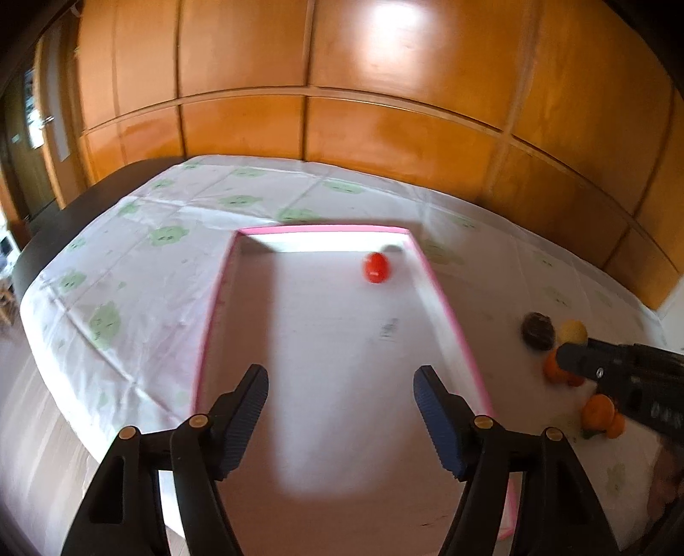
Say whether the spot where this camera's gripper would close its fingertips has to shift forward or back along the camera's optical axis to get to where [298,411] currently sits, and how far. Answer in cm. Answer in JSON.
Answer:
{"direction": "forward", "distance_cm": 3.4}

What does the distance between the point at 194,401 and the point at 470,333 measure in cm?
23.5

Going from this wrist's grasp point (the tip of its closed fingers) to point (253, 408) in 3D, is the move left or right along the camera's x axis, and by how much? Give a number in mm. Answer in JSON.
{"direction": "left", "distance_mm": 33}

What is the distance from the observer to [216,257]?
0.877 ft

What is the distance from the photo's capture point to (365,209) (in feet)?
1.172

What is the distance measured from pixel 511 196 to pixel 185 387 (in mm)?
579

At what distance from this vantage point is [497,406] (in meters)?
0.178

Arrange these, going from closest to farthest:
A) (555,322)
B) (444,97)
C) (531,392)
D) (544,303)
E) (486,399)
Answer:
1. (486,399)
2. (531,392)
3. (555,322)
4. (544,303)
5. (444,97)

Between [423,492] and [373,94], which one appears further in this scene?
[373,94]

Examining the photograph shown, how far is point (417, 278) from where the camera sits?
9.93 inches

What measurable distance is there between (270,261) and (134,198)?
0.382 metres

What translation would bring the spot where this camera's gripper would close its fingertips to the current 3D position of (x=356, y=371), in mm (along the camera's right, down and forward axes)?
(13, 20, 59)

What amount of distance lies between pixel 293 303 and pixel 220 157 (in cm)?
49.0

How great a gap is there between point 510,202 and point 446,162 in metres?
0.153

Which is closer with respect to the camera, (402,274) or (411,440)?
(411,440)

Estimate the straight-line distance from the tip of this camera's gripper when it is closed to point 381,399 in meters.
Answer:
0.066

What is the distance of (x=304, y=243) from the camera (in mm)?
271

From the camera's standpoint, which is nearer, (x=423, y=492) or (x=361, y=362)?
(x=423, y=492)

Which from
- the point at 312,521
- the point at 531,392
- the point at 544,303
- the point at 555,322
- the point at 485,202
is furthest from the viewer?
the point at 485,202

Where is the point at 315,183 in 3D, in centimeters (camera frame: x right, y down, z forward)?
(-3.9, -18.7, 40.1)

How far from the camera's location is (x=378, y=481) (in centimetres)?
13.6

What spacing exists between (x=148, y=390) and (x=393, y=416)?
7.38 inches

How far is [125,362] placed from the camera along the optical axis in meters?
0.167

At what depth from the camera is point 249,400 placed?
90 mm

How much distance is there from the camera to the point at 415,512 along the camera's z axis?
0.121 m

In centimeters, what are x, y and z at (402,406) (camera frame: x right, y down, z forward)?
(4.5, 7.8, 17.3)

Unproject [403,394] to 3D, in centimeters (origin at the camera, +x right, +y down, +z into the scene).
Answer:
(4.7, 7.1, 18.0)
